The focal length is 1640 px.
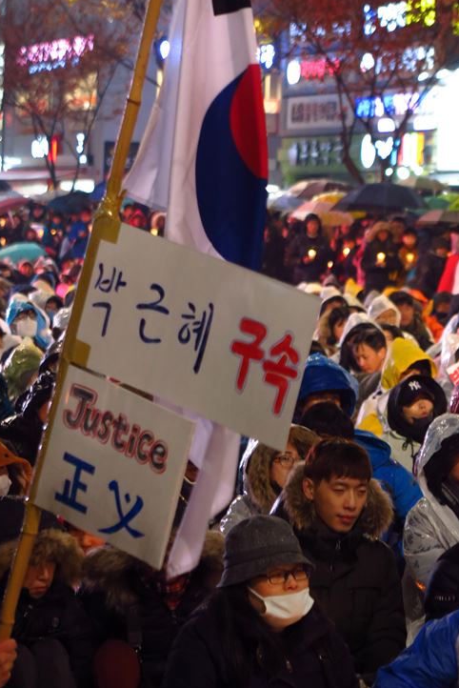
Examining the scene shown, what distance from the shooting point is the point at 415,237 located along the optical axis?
22.0 m

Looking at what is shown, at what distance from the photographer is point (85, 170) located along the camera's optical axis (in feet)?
221

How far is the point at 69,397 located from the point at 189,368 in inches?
16.6

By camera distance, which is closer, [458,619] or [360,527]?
[458,619]

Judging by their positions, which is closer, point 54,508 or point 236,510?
point 54,508

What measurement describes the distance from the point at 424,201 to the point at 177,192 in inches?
1090

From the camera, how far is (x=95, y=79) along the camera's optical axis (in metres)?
58.9

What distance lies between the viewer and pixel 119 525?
4515mm

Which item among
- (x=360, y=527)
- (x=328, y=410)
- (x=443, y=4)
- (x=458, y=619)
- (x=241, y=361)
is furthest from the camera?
(x=443, y=4)

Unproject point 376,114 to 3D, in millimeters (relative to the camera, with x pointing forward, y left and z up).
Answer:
(45141, -4041, 6290)

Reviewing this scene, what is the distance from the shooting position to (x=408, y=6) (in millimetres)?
38015

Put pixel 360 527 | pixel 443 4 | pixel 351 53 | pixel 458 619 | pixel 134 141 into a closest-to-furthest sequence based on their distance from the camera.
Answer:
pixel 458 619, pixel 360 527, pixel 443 4, pixel 351 53, pixel 134 141

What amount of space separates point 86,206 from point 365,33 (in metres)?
8.19

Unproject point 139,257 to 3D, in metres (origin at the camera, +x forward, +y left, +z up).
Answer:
(4.60, 0.25, 0.24)

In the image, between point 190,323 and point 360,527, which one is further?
point 360,527

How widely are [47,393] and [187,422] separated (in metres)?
5.03

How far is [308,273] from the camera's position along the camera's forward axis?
73.7ft

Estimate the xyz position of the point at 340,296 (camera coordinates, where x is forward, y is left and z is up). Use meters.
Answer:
(15.53, -1.05, 0.45)

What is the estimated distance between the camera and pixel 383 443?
27.1ft

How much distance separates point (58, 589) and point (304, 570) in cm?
118

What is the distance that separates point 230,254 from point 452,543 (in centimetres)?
235

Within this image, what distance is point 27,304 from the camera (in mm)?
15802

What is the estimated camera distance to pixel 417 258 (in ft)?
72.2
